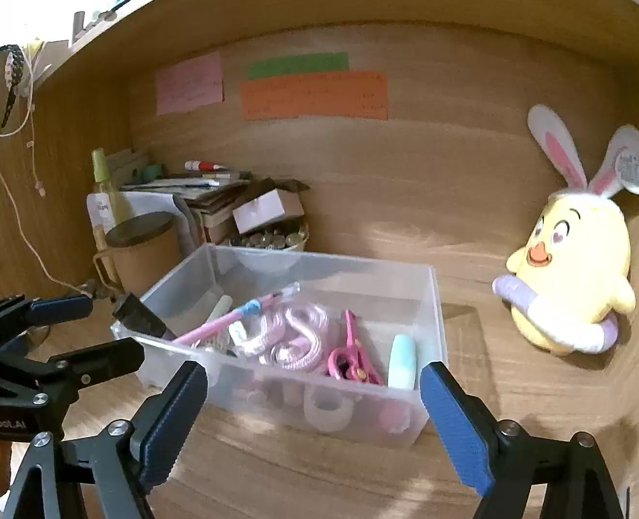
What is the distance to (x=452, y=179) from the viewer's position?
1.143 ft

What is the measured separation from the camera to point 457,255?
1.275 ft

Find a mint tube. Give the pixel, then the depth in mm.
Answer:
(403, 361), 253 mm

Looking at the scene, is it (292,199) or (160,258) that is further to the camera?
(292,199)

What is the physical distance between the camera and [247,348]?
227 millimetres

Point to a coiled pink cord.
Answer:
(294,334)

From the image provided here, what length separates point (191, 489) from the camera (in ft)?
0.508

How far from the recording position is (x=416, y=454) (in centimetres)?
18.3

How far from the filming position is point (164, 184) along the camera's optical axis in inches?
14.73

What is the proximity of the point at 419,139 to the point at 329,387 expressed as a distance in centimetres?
31.1

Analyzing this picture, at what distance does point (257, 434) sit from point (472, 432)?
19.0 centimetres

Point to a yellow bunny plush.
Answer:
[570, 276]

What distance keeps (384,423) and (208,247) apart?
0.873 ft

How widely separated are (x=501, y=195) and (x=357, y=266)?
0.220m

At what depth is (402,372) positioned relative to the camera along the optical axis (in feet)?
0.799

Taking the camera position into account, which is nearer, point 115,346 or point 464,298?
point 115,346

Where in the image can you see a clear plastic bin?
[432,325]

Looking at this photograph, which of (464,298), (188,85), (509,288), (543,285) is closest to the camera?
(543,285)

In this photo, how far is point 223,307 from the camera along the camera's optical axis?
33.0 centimetres

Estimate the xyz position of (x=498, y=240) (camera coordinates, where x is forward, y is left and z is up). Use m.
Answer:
(0.358, -0.244, 0.031)

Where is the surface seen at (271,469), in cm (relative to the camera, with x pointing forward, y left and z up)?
(17.6, 3.5, -15.1)
